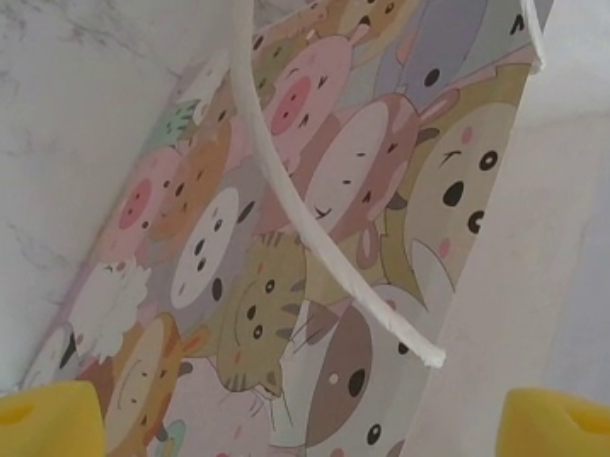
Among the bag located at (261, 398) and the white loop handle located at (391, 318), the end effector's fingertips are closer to the white loop handle.
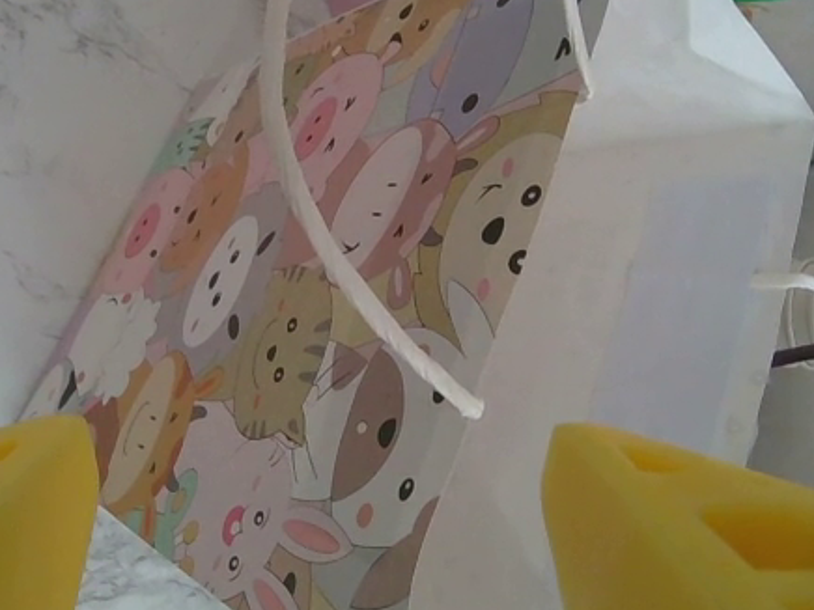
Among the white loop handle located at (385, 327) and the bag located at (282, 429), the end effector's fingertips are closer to the white loop handle.
